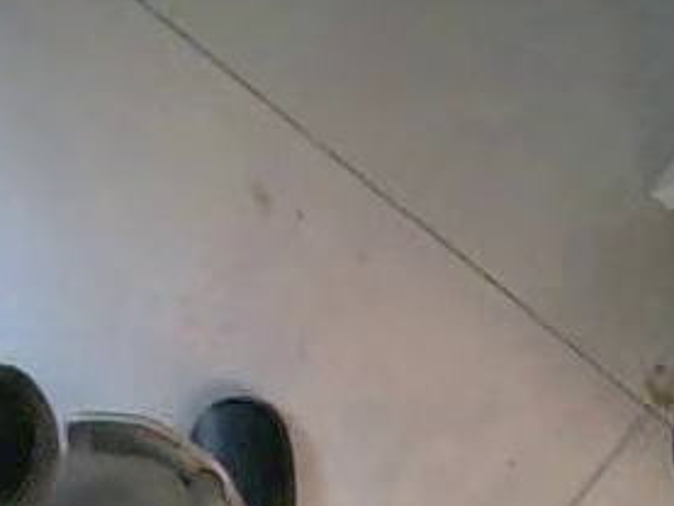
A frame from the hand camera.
Which is the closer of the two, the surface at [156, 495] or the surface at [560, 57]?
surface at [156, 495]
Tell me the distance from the viewpoint to the surface at [492, 149]. Report lengths in millimeters.
615
Give the 3D distance separating the surface at [490, 130] and the surface at [482, 159]. Report lengths in millimeters.
18
Find the distance between the surface at [482, 159] and the camera. Report lengths in millimeters.
615
Estimate the camera's range to the surface at [225, 79]. Report lengths in millimeters.
622
Range to the surface at [490, 130]? Report lengths in millimeters.
615
please estimate depth for the surface at [646, 273]
Report lengths in millimeters.
610
